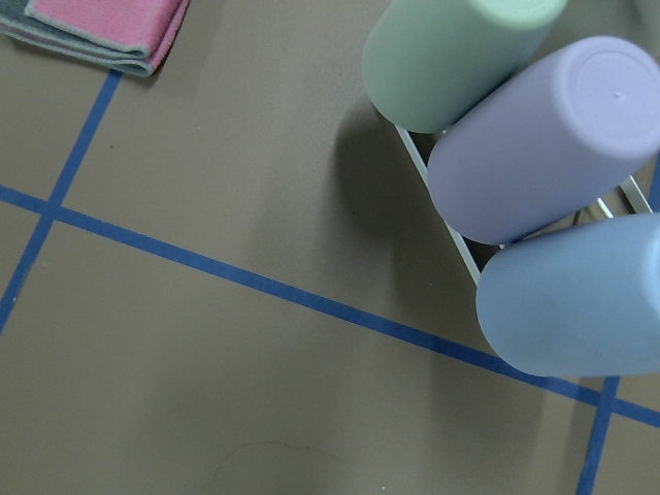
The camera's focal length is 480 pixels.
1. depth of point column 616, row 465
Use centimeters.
31.1 cm
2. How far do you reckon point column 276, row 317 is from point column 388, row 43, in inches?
7.2 in
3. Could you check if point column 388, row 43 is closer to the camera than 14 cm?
no
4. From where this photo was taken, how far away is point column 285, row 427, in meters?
0.310 m
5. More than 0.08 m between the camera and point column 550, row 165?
yes
